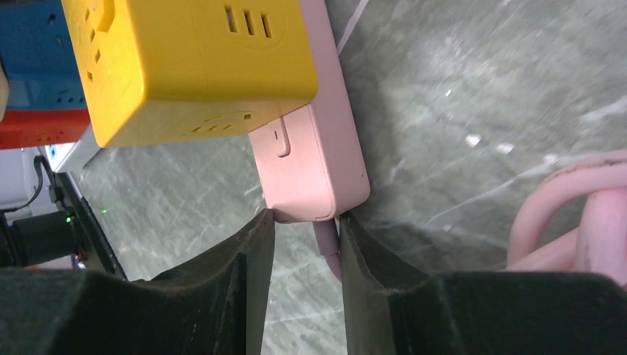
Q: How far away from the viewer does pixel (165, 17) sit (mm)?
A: 83
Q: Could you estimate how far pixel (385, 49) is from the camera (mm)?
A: 130
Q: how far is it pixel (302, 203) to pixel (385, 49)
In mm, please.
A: 71
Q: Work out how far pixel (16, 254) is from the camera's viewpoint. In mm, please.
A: 378
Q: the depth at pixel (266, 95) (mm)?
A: 102
